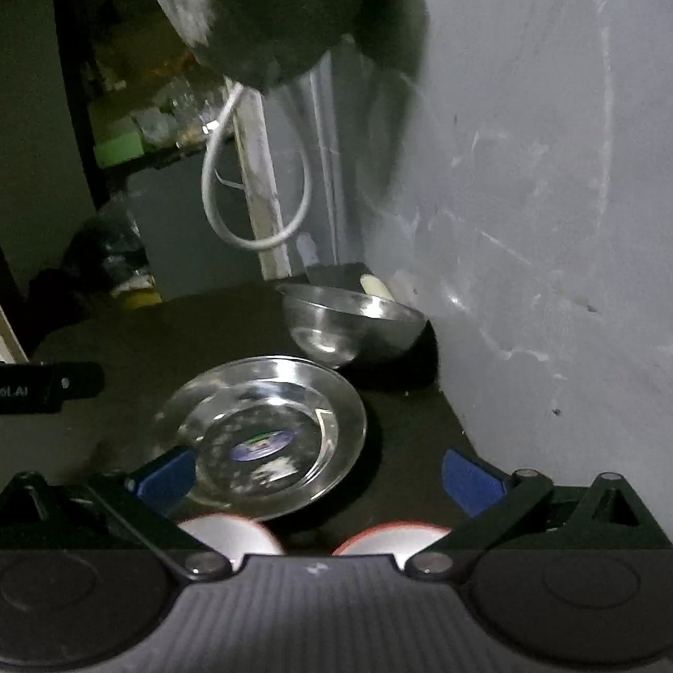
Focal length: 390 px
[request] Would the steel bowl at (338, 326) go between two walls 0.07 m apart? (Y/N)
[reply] N
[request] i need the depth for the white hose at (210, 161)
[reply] The depth is 0.504 m.
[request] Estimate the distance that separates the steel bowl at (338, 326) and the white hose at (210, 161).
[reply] Best guess: 0.386 m.
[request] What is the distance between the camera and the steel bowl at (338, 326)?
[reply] Roughly 0.280 m.
